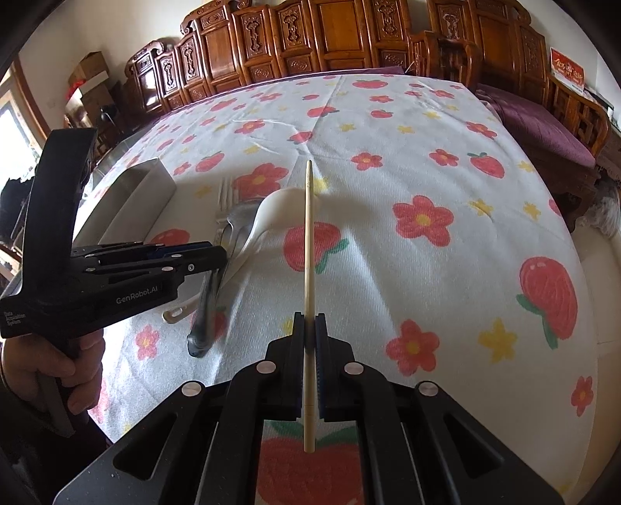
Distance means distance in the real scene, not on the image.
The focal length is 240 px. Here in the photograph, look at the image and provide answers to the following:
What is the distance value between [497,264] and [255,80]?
1.435 metres

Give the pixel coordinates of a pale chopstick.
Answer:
[308, 241]

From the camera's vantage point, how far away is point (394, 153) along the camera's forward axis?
0.243 metres

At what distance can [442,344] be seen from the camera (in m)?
0.130

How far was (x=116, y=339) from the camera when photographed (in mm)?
179

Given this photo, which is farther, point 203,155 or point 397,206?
point 203,155

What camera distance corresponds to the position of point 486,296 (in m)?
0.138

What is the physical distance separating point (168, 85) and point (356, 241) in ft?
6.018

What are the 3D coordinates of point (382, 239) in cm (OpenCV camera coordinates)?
(5.8, -1.8, 18.2)

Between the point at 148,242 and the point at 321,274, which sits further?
the point at 148,242

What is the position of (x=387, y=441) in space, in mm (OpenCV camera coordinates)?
(20, 45, 45)

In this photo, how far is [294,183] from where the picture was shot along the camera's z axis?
241 millimetres

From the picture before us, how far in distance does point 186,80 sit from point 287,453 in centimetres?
180.5

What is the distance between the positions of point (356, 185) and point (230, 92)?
126.9cm

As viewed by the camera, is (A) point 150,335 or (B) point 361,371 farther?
(A) point 150,335

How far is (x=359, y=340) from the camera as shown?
0.144 m

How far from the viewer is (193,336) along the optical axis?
0.159 metres

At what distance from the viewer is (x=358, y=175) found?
0.753 feet
